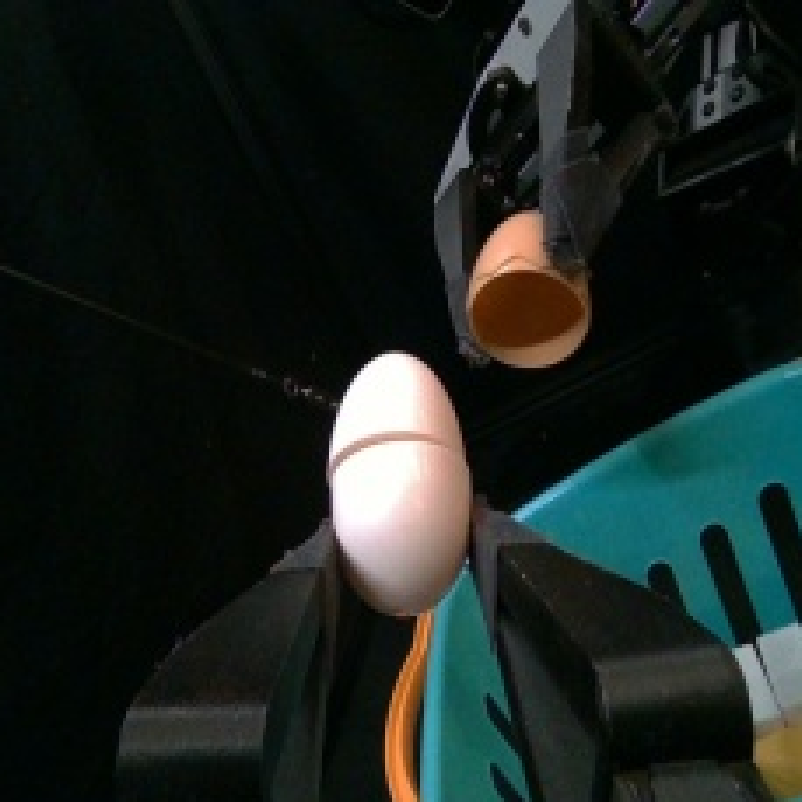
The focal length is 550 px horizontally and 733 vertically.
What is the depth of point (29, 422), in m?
0.436
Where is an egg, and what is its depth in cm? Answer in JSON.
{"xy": [520, 309], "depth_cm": 20.7}
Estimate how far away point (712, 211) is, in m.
0.414
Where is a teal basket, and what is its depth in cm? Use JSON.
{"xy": [646, 513], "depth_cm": 31.6}
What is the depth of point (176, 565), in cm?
51.0
